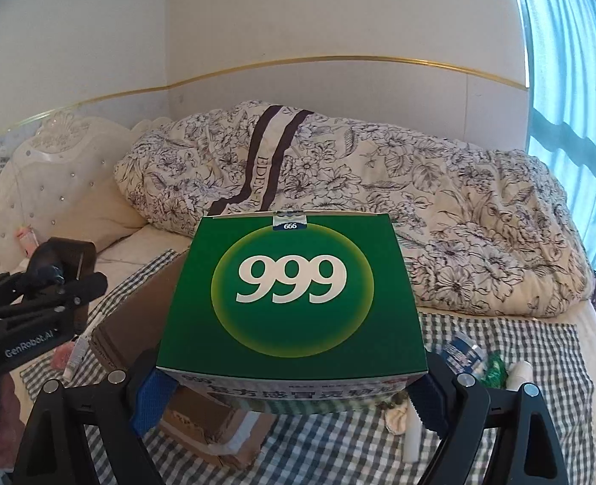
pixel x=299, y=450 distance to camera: 256 mm
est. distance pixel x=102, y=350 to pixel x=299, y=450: 289 mm
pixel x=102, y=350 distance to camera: 258 mm
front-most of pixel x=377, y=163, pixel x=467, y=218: pixel x=467, y=218
